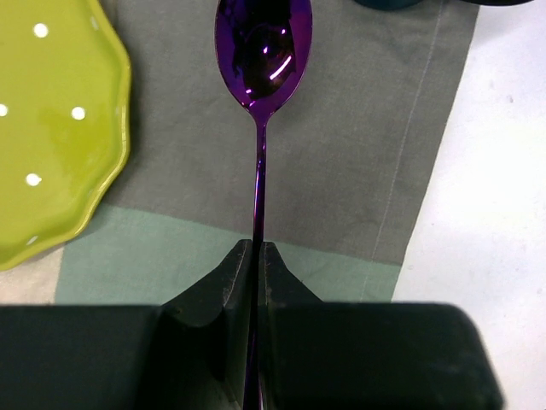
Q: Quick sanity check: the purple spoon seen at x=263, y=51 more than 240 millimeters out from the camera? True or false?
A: false
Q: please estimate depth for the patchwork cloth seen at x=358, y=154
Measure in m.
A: 0.209
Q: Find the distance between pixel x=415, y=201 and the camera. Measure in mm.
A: 216
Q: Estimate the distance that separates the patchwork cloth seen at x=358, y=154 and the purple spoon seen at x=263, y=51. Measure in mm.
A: 104
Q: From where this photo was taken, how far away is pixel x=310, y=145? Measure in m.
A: 0.207
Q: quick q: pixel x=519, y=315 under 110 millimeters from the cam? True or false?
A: false
